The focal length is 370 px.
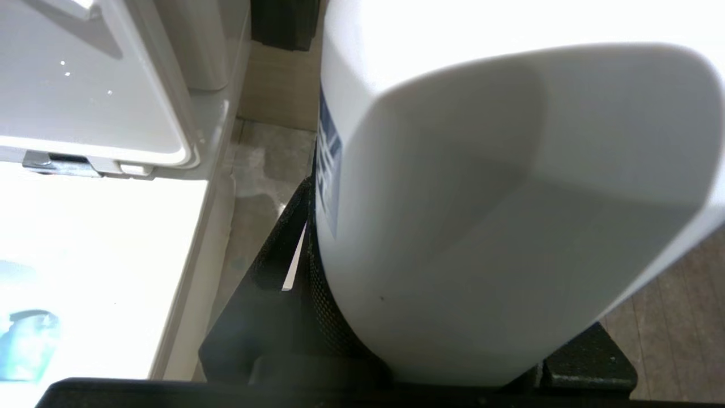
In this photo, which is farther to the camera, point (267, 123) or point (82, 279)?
point (267, 123)

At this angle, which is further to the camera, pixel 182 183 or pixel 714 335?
pixel 714 335

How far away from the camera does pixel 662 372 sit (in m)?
0.810

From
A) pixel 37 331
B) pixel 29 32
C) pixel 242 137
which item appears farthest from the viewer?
pixel 242 137

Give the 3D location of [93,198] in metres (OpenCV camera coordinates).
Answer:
(-0.243, -0.005, 0.327)

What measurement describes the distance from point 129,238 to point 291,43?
1.335 feet

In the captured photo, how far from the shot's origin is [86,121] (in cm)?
26.5

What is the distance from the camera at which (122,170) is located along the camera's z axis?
0.318 metres

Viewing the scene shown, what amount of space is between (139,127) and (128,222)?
0.103 meters

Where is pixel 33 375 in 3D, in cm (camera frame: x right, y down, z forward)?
(-38.9, 20.2, 42.8)

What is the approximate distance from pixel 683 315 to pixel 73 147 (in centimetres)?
122.8

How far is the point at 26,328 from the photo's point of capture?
0.443m

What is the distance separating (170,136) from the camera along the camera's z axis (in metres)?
0.278

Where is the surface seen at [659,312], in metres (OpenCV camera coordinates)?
(0.725, 0.264, 0.875)

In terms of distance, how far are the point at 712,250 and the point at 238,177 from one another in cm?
126.6

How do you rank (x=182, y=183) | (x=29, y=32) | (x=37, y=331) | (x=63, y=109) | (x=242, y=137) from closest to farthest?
(x=29, y=32) < (x=63, y=109) < (x=182, y=183) < (x=37, y=331) < (x=242, y=137)

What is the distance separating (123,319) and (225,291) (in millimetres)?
432

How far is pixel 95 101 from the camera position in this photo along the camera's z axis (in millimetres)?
249

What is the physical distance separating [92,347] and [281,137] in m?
0.657

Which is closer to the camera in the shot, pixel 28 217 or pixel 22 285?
pixel 28 217

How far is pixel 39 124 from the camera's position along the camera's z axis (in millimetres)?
269

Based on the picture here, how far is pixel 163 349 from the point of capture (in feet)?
1.001

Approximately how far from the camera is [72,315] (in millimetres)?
295
